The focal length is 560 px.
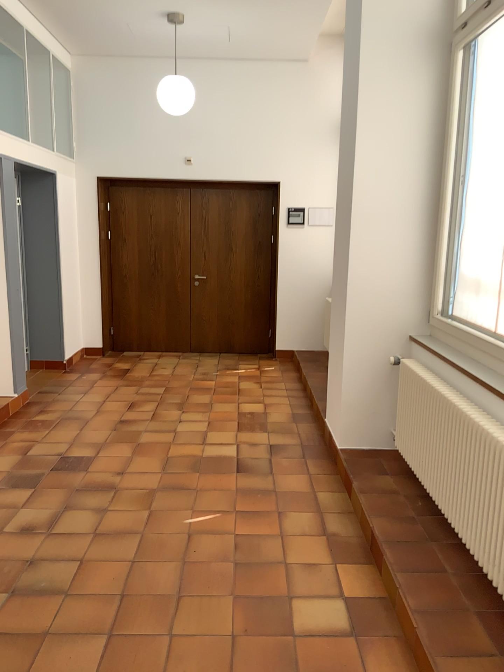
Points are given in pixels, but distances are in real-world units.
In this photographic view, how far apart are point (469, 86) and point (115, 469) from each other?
3.36 metres

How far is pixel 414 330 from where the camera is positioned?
3.79m

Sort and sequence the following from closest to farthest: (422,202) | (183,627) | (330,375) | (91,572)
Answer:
1. (183,627)
2. (91,572)
3. (422,202)
4. (330,375)

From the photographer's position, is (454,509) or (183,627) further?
(454,509)

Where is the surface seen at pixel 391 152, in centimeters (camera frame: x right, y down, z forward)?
(91, -114, 361)

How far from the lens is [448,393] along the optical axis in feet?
8.86

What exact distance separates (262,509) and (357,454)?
936mm

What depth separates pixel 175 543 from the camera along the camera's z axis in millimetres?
2898

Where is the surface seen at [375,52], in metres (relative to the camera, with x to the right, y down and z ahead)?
(0.79, -1.75, 3.54)

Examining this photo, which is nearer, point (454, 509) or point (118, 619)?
point (118, 619)

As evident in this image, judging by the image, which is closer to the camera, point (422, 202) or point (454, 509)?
point (454, 509)

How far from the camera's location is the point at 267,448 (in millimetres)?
4199

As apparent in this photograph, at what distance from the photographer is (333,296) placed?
12.9 feet

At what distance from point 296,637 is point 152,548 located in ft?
3.01

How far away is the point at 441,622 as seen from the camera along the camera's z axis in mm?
2182

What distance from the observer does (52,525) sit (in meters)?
3.04

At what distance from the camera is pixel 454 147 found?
3.62m

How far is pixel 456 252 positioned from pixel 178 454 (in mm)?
2399

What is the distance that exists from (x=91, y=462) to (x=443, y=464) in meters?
2.32

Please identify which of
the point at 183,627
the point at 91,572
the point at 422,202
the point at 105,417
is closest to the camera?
the point at 183,627

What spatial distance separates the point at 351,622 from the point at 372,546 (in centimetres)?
56

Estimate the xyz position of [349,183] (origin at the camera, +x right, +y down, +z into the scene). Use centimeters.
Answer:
(66, -97, 374)

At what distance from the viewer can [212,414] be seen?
16.1 feet
